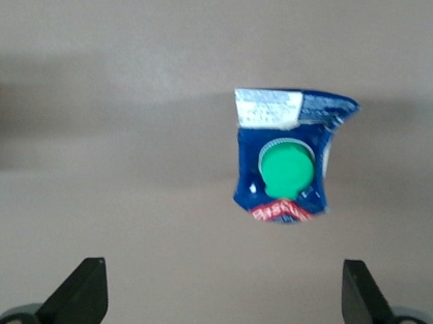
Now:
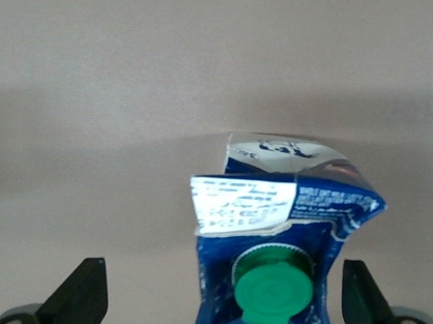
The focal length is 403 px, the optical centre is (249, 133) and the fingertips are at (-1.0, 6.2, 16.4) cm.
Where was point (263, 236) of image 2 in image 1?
[281, 130]
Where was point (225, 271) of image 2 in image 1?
[255, 155]
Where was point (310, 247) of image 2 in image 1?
[311, 142]
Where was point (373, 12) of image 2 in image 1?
out of view
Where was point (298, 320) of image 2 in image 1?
[303, 193]
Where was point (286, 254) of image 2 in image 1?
[296, 145]
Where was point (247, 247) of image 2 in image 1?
[270, 139]
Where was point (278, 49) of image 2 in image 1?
[292, 22]
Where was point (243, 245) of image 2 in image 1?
[268, 137]
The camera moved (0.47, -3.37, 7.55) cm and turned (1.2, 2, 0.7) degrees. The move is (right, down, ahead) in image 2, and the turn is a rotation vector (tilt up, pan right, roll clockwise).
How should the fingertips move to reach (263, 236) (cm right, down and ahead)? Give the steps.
Match in image 1: (281, 130)
Lens distortion: small
Corrected for the turn = (281, 130) rotated by (-1.2, -2, -0.7) degrees = (267, 138)
Disparity in y = 138 - 236 = -98 px
Pixels from centre = 138 - 133 = 5 px
Depth = (focal length × move down - pixels from centre × move ahead) / disparity = (403 × (-3.37) - 5 × 7.55) / (-98) = (-1358.11 - 37.75) / (-98) = -1395.86 / (-98) = 14.2 cm
Right of the camera = (x - centre x) × depth / focal length = (263 - 249) × 14.2 / 403 = 0.5 cm
Down from the camera = (y - centre y) × depth / focal length = (236 - 133) × 14.2 / 403 = 3.6 cm
Offset = (right, down, depth) - fingertips = (0.5, 3.6, 14.2) - (-1.0, 6.2, 16.4) = (1.5, -2.6, -2.2) cm
If I closed now, would that point be between the fingertips? no
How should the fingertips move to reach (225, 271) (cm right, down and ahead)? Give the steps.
Match in image 1: (255, 155)
Lens distortion: small
Corrected for the turn = (255, 155) rotated by (-1.2, -2, -0.7) degrees = (241, 163)
Disparity in y = 163 - 271 = -108 px
Pixels from centre = 163 - 133 = 30 px
Depth = (focal length × move down - pixels from centre × move ahead) / disparity = (403 × (-3.37) - 30 × 7.55) / (-108) = (-1358.11 - 226.5) / (-108) = -1584.61 / (-108) = 14.7 cm
Right of the camera = (x - centre x) × depth / focal length = (225 - 249) × 14.7 / 403 = -0.9 cm
Down from the camera = (y - centre y) × depth / focal length = (271 - 133) × 14.7 / 403 = 5.0 cm
Offset = (right, down, depth) - fingertips = (-0.9, 5.0, 14.7) - (-1.0, 6.2, 16.4) = (0.1, -1.2, -1.7) cm
If I closed now, would that point be between the fingertips? maybe
